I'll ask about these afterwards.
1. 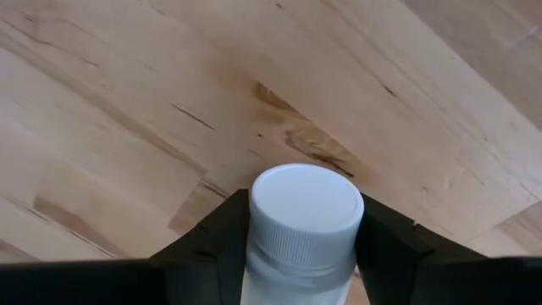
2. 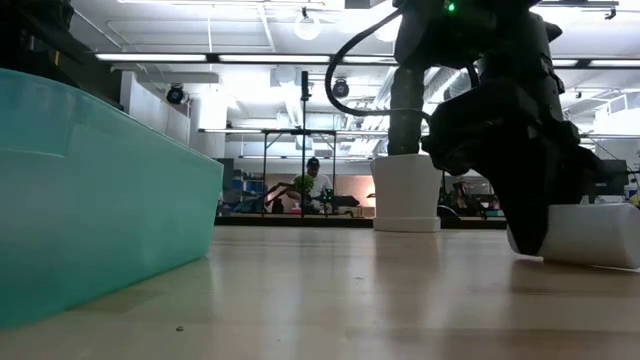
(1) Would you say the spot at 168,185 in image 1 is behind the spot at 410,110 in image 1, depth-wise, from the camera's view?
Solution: Yes
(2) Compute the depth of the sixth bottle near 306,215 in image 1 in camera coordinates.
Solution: 8 cm
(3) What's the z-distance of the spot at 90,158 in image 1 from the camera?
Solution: 12 cm
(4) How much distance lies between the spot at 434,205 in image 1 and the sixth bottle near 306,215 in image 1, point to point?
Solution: 5 cm
